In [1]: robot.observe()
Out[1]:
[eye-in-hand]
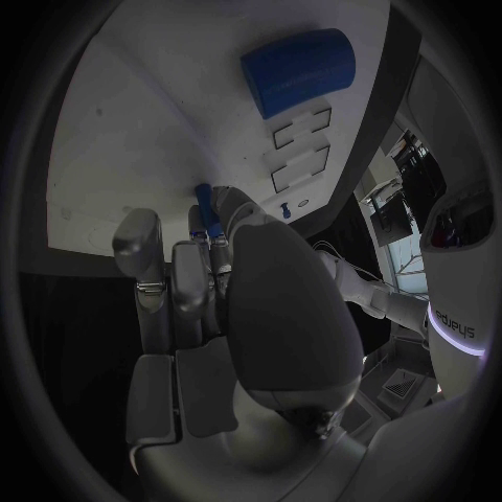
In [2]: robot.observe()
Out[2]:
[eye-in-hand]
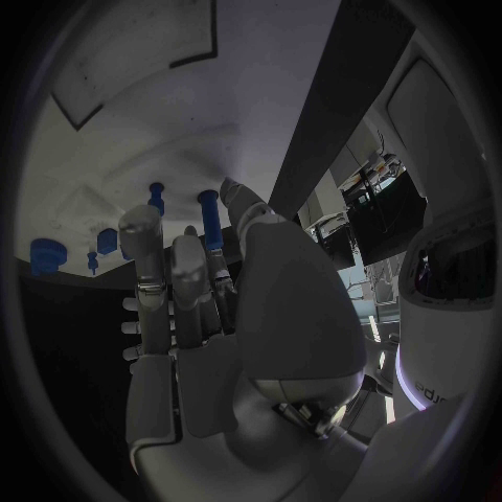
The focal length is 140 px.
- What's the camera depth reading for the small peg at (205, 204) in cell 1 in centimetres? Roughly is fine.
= 12
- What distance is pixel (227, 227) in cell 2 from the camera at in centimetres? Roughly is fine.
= 24
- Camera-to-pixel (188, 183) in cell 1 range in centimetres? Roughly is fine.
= 11
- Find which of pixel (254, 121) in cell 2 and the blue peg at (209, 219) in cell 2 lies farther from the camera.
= blue peg at (209, 219) in cell 2
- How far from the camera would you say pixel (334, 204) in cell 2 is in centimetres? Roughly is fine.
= 129
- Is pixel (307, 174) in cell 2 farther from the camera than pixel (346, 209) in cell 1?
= No.
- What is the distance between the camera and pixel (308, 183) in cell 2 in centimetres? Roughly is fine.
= 19
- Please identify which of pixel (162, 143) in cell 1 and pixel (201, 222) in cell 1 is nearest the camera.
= pixel (162, 143) in cell 1
